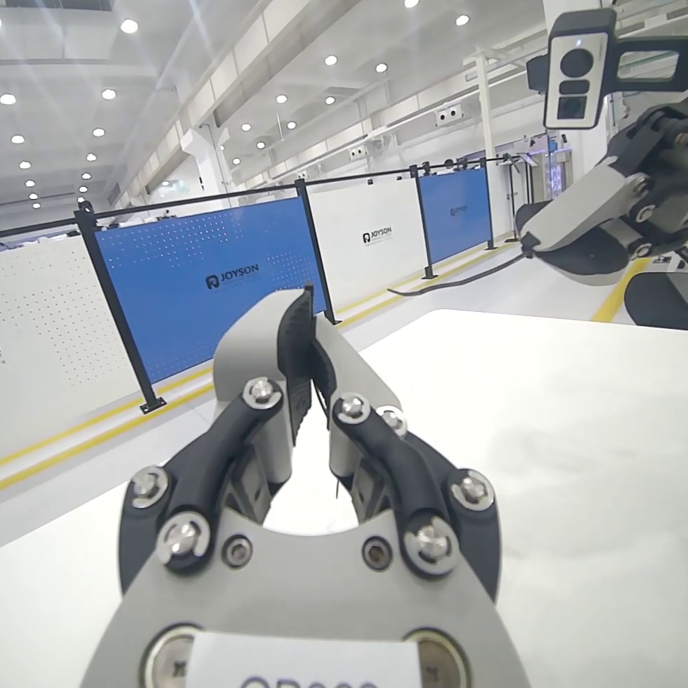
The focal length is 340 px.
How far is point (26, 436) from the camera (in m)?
1.728
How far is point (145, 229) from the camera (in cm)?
201.8
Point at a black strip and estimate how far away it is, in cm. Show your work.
Position in the image: (86, 223)
Edge pixels: (78, 210), (154, 408)
Size in pixels = √((154 - 78)² + (408 - 210)²) = 212 px
Real size ≈ 119.2 cm
Depth = focal length · real size / size in pixels = 340 · 119.2 / 212 = 191.2 cm
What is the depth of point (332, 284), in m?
2.875
